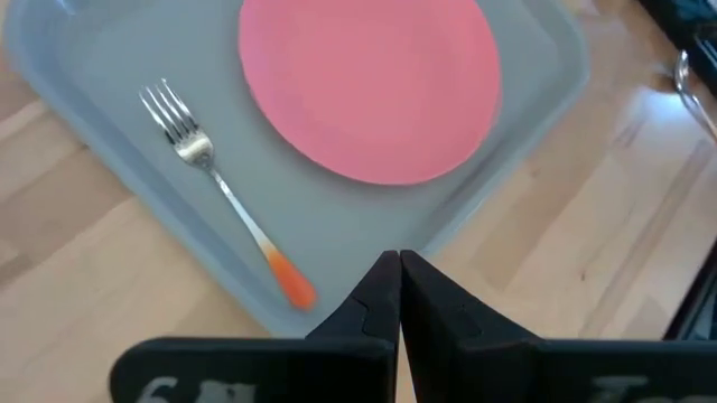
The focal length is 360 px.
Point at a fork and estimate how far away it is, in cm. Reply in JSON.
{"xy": [191, 141], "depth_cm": 28.2}
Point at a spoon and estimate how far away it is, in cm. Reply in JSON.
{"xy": [683, 62], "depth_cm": 48.8}
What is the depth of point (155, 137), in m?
0.28
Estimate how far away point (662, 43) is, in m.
0.49
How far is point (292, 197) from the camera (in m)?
0.30
